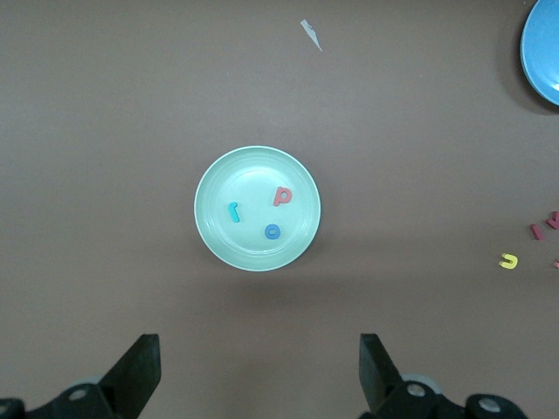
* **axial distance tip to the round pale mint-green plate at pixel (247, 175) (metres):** 0.387
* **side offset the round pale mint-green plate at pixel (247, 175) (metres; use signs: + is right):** -0.046
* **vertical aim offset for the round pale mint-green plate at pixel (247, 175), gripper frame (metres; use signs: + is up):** +0.090
